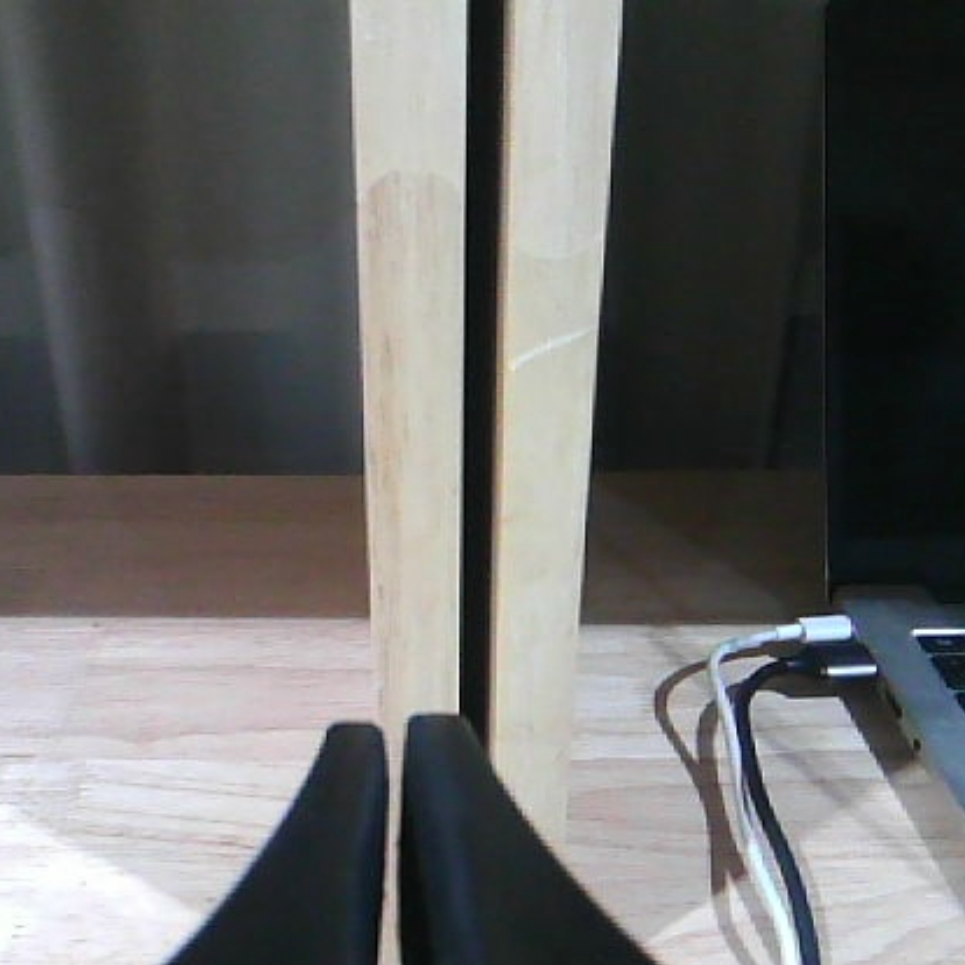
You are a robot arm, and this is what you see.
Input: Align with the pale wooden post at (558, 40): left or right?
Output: Right, as far as I can tell.
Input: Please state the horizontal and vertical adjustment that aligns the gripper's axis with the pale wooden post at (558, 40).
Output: Go 27 mm to the right and 74 mm up.
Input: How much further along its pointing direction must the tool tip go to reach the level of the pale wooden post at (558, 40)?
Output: Something like 95 mm.
